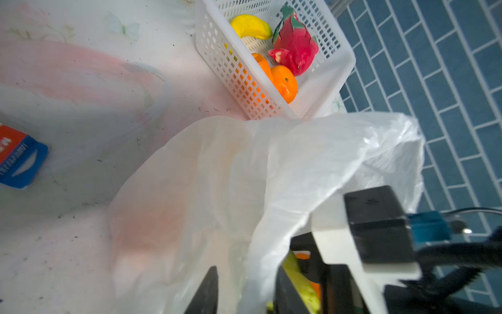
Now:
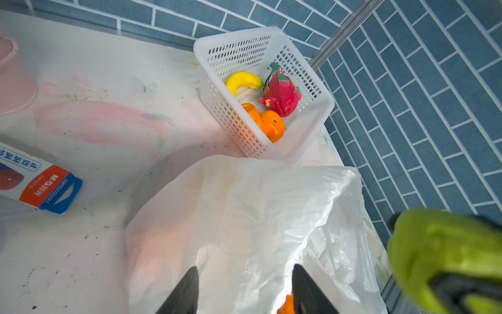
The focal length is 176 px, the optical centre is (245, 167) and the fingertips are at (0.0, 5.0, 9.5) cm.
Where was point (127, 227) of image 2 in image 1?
[111, 204]
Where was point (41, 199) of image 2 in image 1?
out of view
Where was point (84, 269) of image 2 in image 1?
[61, 254]
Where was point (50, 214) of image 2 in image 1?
[7, 188]
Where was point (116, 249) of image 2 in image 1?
[100, 230]
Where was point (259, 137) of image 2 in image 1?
[271, 95]
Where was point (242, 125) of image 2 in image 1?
[249, 81]
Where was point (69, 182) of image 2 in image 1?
[30, 148]
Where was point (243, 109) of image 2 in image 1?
[253, 59]
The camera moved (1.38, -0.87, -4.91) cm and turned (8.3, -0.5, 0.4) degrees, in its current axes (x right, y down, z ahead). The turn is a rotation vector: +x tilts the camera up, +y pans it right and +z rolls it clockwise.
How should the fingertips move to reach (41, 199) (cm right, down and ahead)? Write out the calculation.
Match in image 1: out of view, so can't triangulate
Depth by eye ≈ 20.3 cm
Right of the camera ≈ -23.6 cm
Down from the camera ≈ 3.3 cm
Offset = (right, down, depth) - fingertips = (-23.6, 3.3, 20.3) - (0.0, 5.0, 9.5) = (-23.6, -1.7, 10.8) cm
Would the fingertips close on that exact spot? no
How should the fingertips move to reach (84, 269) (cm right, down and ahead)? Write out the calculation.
Match in image 1: (61, 254)
Lens distortion: small
Corrected for the turn = (61, 254) rotated by (-8.3, 0.5, -0.4) degrees = (49, 289)
Shift in x = 49 - 84 = -35 px
Pixels from centre = 49 - 245 = -196 px
Depth = (focal length * move right - pixels from centre * move ahead) / shift = (176 * 1.38 - (-196) * (-4.91)) / (-35) = (242.88 - 962.36) / (-35) = -719.48 / (-35) = 20.6 cm
Right of the camera ≈ -19.0 cm
Down from the camera ≈ 11.1 cm
Offset = (right, down, depth) - fingertips = (-19.0, 11.1, 20.6) - (0.0, 5.0, 9.5) = (-19.0, 6.1, 11.1) cm
Would the fingertips close on that exact spot? no
